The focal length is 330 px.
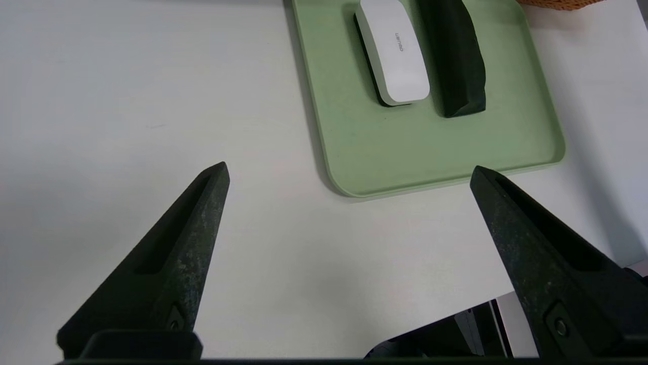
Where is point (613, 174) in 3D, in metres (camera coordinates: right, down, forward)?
(0.467, -0.017, 0.519)

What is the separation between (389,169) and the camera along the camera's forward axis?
0.361m

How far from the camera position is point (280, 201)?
311 mm

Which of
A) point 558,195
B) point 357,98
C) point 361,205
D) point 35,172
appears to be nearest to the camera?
point 35,172

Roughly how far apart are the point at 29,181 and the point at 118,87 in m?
0.100

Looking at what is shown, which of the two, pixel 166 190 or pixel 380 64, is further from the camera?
pixel 380 64

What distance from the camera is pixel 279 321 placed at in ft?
0.945

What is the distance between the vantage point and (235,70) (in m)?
0.321

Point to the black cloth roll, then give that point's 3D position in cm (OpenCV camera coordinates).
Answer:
[453, 56], at (15.6, -15.3, 38.9)

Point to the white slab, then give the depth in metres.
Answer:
[395, 50], 0.358 metres

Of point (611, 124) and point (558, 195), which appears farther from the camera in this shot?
point (611, 124)

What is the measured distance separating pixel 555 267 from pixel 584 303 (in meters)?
0.010

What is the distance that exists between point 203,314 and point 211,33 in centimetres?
26.1

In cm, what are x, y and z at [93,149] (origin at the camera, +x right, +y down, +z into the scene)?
(-18.7, -2.8, 26.2)

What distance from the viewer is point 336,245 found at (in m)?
0.322

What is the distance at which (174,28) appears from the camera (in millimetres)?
307

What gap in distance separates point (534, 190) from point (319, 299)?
0.338 m

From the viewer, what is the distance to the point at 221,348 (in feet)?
0.876

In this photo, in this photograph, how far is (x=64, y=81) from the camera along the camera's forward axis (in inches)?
10.41

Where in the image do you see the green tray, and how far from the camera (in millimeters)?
(430,147), 389 millimeters
